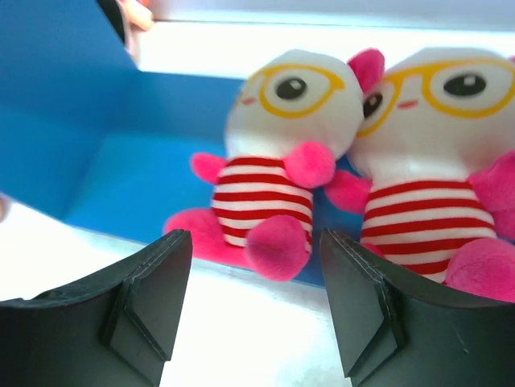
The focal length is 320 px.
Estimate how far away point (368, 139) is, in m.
0.228
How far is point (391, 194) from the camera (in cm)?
20.7
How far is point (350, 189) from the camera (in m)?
0.236
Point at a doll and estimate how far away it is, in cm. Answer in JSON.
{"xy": [295, 117], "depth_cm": 21.1}
